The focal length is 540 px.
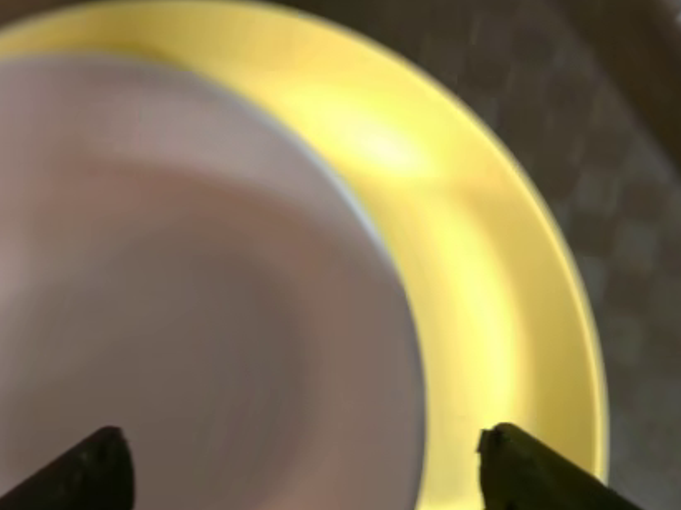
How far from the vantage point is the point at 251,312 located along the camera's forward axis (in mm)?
136

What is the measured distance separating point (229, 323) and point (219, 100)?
5.5 cm

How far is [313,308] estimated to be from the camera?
136 mm

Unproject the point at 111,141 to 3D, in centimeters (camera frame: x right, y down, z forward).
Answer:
(-5.7, -2.8, 12.9)

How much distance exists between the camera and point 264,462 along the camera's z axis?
13.1 cm

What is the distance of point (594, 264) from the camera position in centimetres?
15.0

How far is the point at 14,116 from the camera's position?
0.401 ft

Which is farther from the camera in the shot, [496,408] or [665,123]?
[665,123]

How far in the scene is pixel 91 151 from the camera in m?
0.129

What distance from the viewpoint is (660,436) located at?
14.5 centimetres

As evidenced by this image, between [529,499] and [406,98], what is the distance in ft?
0.300

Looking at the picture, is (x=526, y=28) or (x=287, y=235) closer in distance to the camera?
(x=287, y=235)

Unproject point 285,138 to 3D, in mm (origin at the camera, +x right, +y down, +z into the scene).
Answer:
(-13, -28, 130)

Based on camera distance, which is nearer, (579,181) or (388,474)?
(388,474)

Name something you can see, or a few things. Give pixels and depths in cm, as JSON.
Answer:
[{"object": "plate", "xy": [507, 297], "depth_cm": 13.4}, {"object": "white bowl", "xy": [100, 330], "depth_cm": 13.2}]

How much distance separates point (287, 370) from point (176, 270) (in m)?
0.038

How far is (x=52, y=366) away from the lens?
0.423 feet

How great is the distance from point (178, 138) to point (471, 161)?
71 mm
